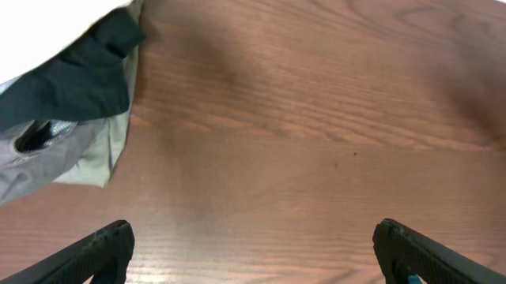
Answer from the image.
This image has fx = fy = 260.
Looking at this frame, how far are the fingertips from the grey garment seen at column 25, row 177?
about 22 cm
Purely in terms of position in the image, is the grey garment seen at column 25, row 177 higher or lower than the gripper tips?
higher
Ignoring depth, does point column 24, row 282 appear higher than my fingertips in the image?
no
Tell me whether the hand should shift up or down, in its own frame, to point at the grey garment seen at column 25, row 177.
down
